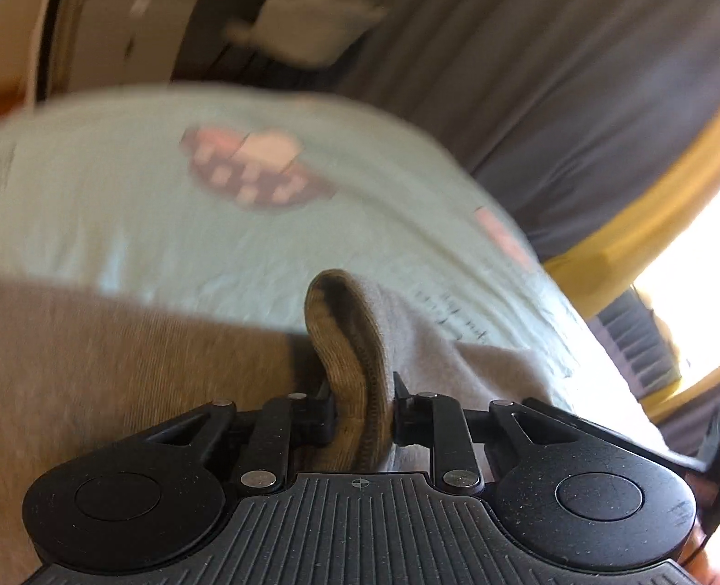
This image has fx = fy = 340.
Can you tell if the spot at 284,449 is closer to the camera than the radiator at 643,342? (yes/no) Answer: Yes.
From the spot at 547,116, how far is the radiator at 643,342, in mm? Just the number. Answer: 969
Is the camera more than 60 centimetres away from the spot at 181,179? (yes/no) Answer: No.
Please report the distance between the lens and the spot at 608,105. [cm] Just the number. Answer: 86.0
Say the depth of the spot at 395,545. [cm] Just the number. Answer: 4.5
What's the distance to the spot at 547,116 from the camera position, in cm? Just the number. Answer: 101.0
